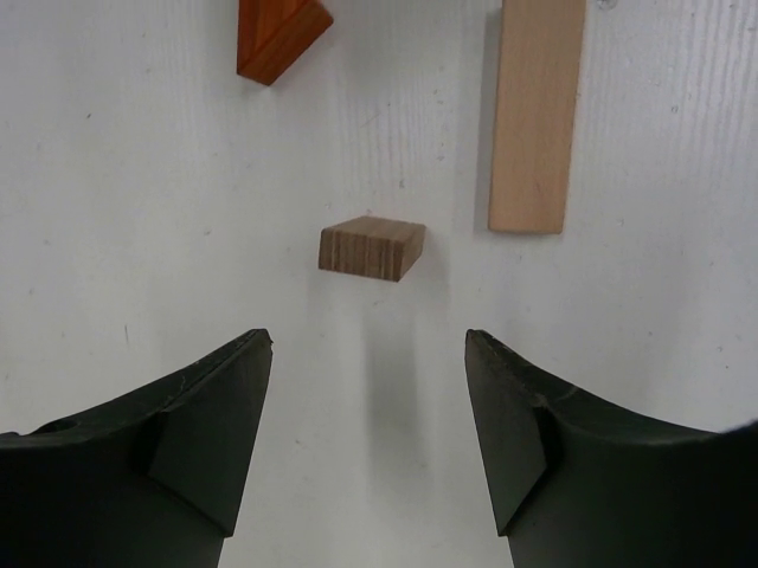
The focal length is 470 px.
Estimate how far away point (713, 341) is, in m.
0.196
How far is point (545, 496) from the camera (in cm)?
7.7
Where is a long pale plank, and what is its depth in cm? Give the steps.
Location: (543, 30)
Opposite edges: (496, 112), (574, 118)
Size in the image = √((574 − 496)² + (118 − 112)²) = 78 px
True size ≈ 2.9 cm
Depth = focal length × true size ÷ size in the image = 470 × 2.9 ÷ 78 = 17.5 cm
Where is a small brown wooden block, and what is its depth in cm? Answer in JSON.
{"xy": [372, 247], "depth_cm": 15.7}
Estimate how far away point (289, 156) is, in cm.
21.6
